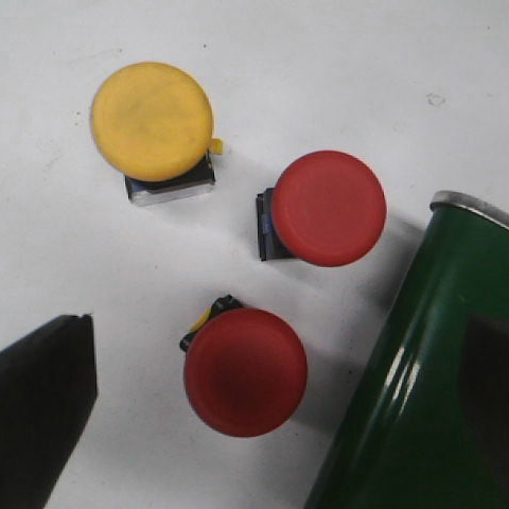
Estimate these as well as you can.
the move from the red button at (329, 207) to the yellow button at (152, 113) in camera left/right, up/down, forward/back? [m] Positive means right and up and forward.
-0.057, 0.029, -0.007
width of the red button at (329, 207) less than 0.02 m?
no
Given a 0.02 m finger opening, is the yellow button at (152, 113) too wide?
yes
